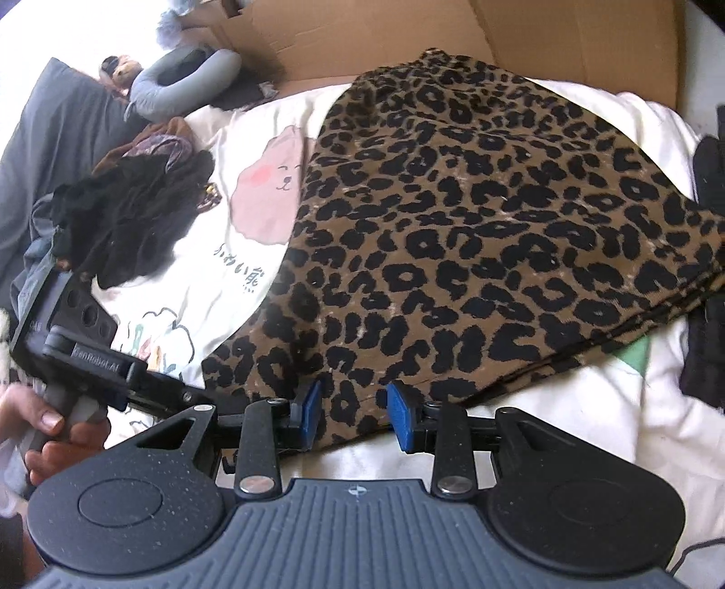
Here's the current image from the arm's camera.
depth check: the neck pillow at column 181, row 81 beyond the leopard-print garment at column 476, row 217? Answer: yes
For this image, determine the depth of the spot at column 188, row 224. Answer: 16.3 inches
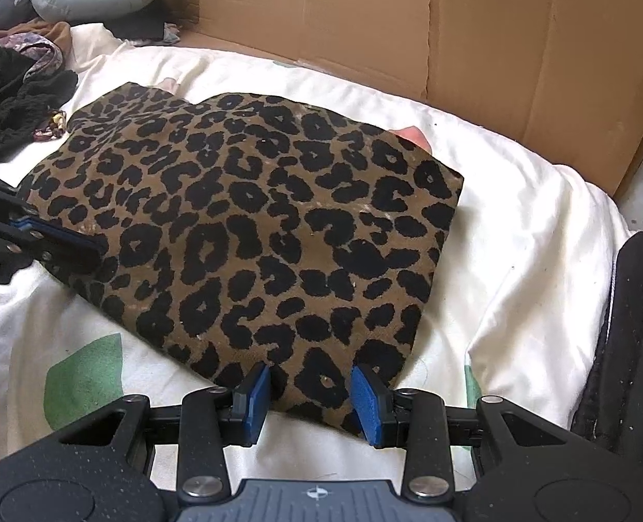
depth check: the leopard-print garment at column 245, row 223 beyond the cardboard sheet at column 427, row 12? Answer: no
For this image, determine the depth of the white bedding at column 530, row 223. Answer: 8.7 inches
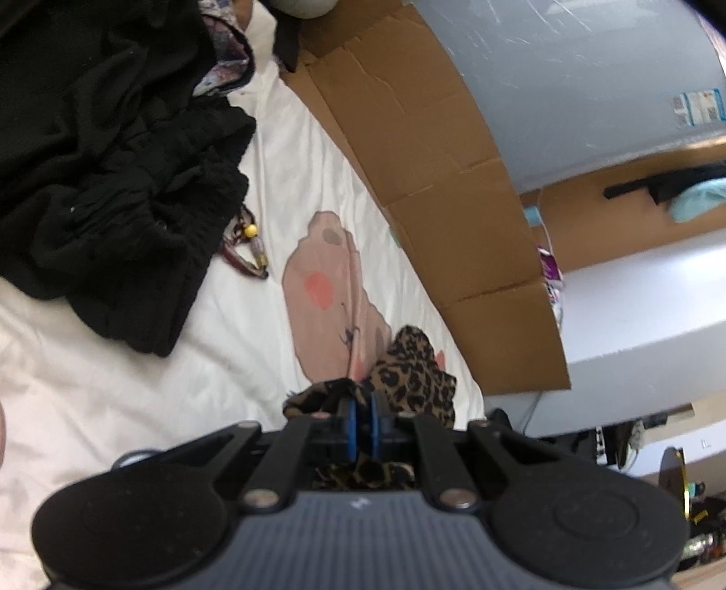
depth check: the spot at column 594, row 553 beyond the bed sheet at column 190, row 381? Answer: no
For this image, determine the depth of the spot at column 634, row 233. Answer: 21.3 inches
